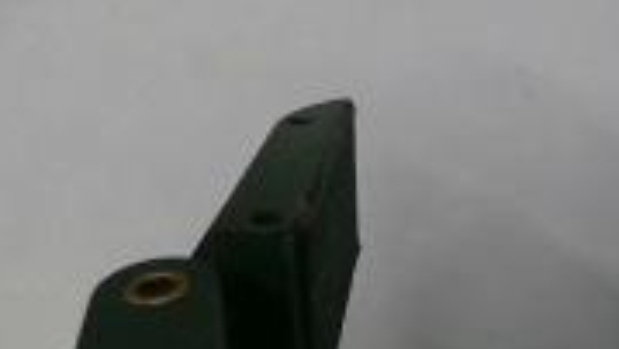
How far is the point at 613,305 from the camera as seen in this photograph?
112 mm

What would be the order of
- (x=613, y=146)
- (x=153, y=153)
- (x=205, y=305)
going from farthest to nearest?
(x=153, y=153) > (x=613, y=146) > (x=205, y=305)

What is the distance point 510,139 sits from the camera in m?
0.132

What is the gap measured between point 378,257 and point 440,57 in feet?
0.145

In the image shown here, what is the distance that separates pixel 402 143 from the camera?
0.137m

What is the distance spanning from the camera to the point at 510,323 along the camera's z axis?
0.377ft

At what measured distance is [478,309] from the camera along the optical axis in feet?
0.385

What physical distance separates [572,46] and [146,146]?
84 millimetres

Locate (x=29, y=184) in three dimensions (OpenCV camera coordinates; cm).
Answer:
(-5.1, 0.2, 15.2)

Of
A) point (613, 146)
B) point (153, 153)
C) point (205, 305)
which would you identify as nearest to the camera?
point (205, 305)

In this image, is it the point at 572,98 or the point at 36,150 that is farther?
the point at 36,150

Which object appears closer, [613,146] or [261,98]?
[613,146]

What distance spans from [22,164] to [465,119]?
0.278ft

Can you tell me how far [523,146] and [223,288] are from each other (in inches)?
2.98

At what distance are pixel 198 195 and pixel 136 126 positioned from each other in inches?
0.89

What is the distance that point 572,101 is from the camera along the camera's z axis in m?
0.133

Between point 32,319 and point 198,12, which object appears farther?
point 198,12

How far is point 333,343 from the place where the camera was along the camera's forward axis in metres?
0.085

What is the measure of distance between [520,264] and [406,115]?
3.7 centimetres

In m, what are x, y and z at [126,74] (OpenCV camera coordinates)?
(-0.036, -0.021, 0.162)

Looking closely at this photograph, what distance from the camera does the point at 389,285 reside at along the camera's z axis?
4.85 inches

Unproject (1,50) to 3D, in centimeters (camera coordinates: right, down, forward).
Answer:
(-6.5, -2.7, 17.4)

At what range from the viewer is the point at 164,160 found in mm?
147
